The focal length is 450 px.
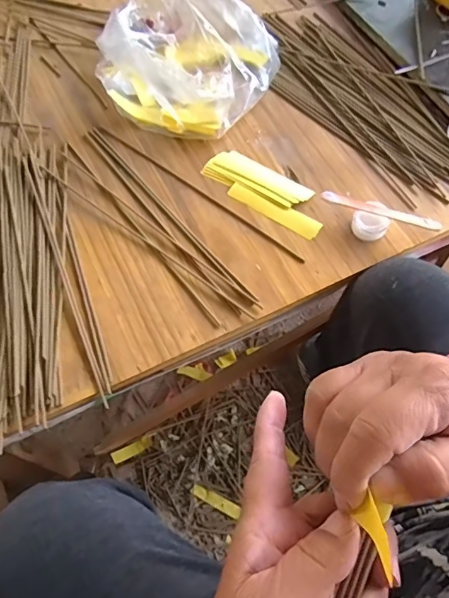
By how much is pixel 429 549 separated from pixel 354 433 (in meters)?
0.129

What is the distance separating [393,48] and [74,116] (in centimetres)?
42.8

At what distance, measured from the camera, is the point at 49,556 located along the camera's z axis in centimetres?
34.5

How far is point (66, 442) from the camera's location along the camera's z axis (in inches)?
33.12

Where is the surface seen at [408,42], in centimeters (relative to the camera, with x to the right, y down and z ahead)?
(24.1, -33.7, 58.6)

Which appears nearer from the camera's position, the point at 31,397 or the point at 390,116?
the point at 31,397

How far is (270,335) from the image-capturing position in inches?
35.15

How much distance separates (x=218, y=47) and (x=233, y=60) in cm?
2.6

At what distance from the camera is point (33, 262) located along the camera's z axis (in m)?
0.481

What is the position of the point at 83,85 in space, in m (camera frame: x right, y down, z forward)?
(-0.191, -0.290, 0.613)

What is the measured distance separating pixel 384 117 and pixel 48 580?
57.3 centimetres

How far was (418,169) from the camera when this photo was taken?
0.511 meters

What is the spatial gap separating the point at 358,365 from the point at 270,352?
2.088 feet

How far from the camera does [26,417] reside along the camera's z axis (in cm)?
41.1

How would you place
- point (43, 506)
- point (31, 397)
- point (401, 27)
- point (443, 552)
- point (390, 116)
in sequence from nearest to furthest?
point (443, 552) → point (43, 506) → point (31, 397) → point (390, 116) → point (401, 27)

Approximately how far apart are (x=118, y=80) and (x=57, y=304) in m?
0.303

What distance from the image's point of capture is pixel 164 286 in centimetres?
46.9

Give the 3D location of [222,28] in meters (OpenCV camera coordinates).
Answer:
(-0.003, -0.358, 0.593)

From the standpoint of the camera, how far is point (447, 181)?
1.646 ft

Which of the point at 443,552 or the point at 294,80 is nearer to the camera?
the point at 443,552

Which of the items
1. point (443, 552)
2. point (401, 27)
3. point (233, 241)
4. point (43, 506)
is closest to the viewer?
point (443, 552)

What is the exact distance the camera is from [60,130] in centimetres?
57.9

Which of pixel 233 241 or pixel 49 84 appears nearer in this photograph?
pixel 233 241
